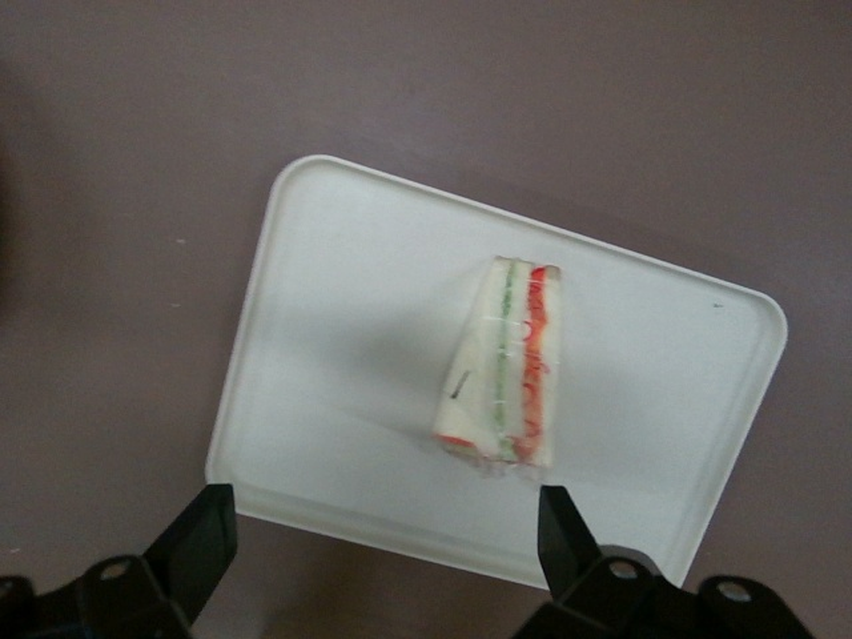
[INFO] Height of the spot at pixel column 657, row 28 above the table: 0 millimeters
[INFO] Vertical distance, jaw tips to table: 214 millimeters
